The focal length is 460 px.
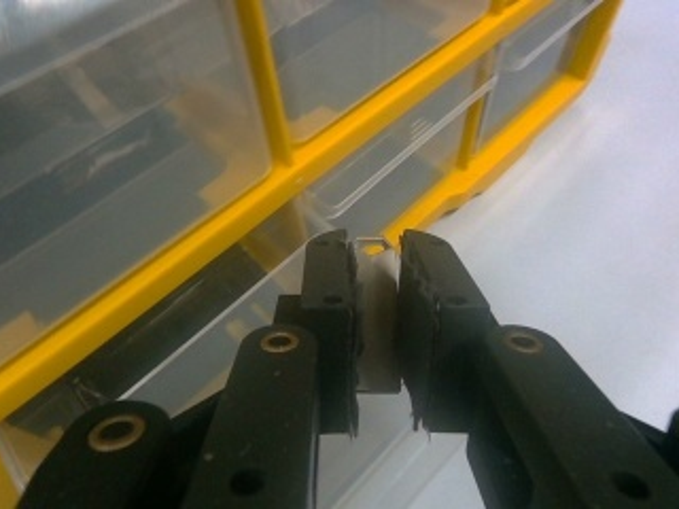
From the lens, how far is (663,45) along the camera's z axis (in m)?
0.372

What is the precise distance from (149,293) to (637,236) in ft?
0.891

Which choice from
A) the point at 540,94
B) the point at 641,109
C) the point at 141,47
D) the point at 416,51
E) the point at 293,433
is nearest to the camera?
the point at 293,433

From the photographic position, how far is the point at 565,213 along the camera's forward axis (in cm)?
28.7

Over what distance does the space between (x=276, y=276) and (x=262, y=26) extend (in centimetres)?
7.7

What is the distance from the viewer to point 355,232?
0.750 feet

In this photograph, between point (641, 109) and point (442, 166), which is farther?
point (641, 109)

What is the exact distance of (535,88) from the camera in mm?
294

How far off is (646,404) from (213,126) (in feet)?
0.760

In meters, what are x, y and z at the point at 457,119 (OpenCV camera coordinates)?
(0.061, -0.070, 0.240)

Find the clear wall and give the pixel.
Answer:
[380, 350]

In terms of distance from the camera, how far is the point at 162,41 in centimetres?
10.8

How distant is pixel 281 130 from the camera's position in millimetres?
144

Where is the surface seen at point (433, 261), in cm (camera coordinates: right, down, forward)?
(1.9, 0.1, 9.2)

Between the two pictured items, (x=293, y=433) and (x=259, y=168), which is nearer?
(x=293, y=433)

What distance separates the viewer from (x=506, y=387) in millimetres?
64

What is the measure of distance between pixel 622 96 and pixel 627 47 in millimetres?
63

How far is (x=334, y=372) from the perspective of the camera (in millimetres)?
79
